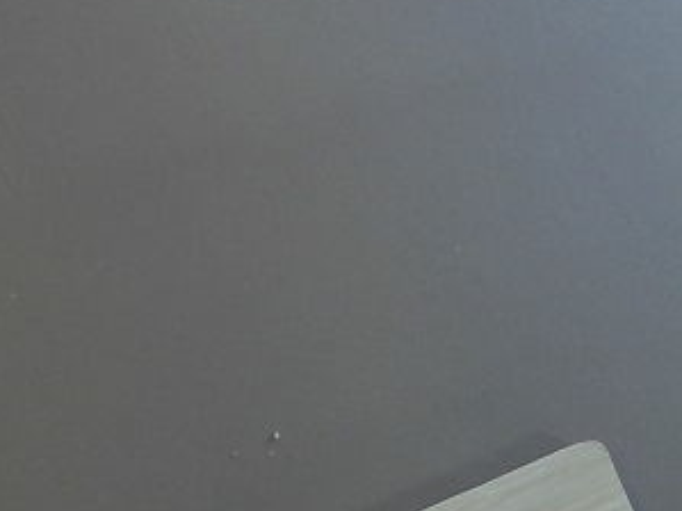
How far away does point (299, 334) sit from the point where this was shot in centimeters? 36.2 centimeters
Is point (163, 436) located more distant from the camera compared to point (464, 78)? no
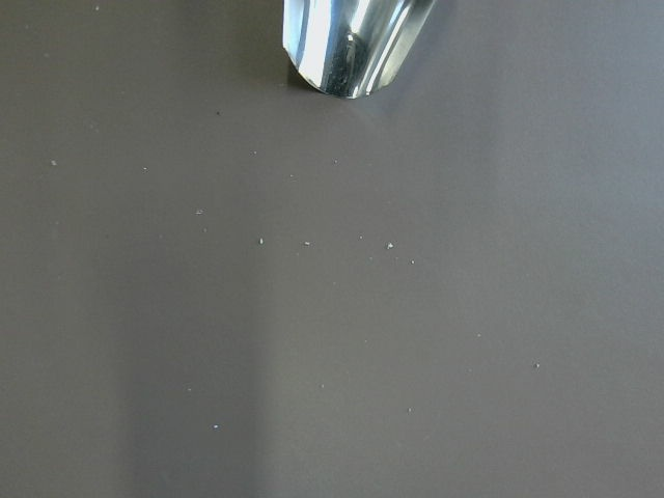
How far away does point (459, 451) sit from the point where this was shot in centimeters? 31.2 centimeters
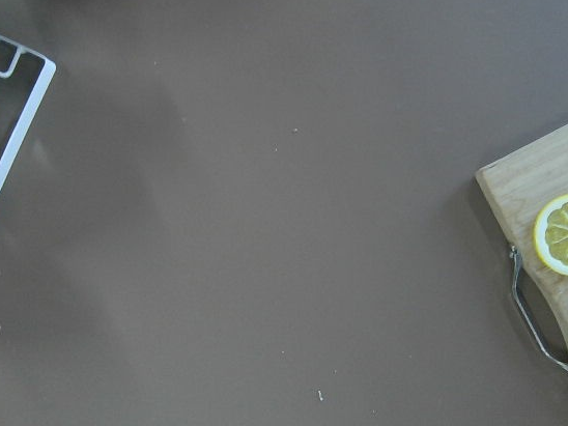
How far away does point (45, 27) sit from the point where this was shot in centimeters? 40.0 centimeters
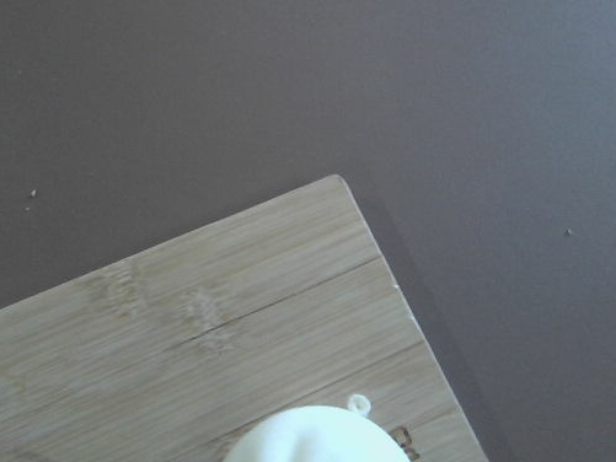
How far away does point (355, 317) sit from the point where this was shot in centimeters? 18.9 centimeters
